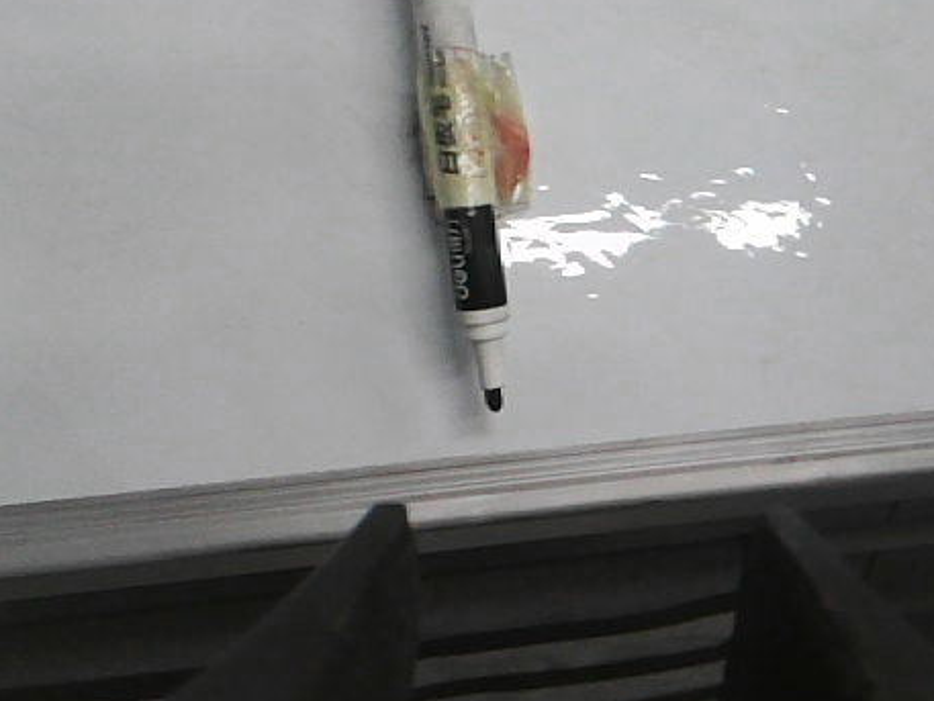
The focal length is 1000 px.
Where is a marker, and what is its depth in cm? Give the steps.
Pixel: (454, 125)
Endpoints: (425, 153), (492, 144)
Size in pixels = √((492 - 425)² + (153 - 144)²) = 68 px
Physical size ≈ 1.8 cm
Distance from the camera = focal length · physical size / size in pixels = 1000 · 1.8 / 68 = 26.5 cm
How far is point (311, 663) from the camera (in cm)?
7.8
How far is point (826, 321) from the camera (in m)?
0.308
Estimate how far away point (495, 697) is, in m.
0.460
